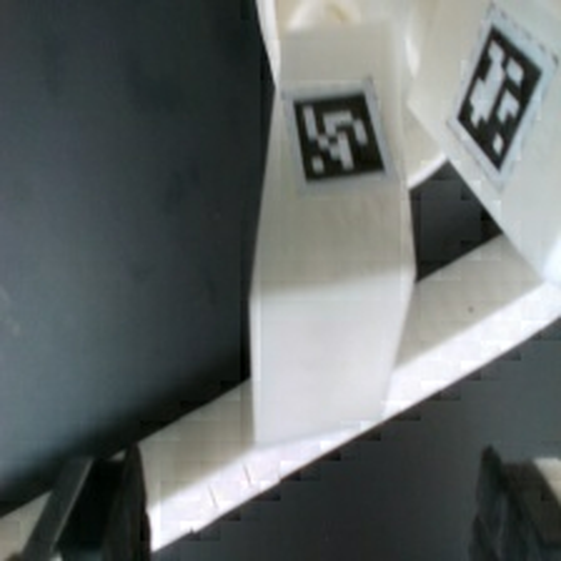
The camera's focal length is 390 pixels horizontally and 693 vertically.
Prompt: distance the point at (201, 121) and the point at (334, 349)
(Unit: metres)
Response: I'd say 0.111 m.

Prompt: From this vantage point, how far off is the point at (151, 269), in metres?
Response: It's 0.199 m away.

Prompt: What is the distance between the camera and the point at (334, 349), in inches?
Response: Roughly 3.6 in.

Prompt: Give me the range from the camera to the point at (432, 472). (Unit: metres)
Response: I'd estimate 0.297 m.

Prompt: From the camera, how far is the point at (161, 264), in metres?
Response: Roughly 0.199 m from the viewpoint.

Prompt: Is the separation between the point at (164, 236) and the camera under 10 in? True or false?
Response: true

